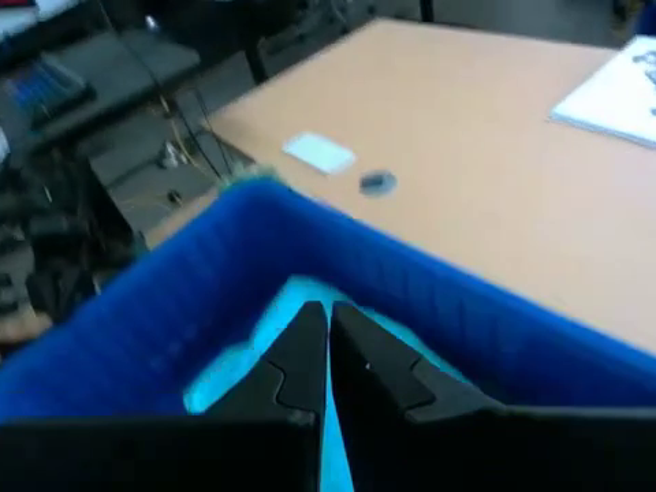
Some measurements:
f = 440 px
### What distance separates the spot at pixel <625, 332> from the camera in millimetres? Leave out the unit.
575

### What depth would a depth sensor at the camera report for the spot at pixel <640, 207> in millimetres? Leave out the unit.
709

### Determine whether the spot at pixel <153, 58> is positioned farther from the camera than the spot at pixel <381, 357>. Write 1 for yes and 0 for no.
1

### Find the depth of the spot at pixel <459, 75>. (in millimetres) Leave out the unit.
1118

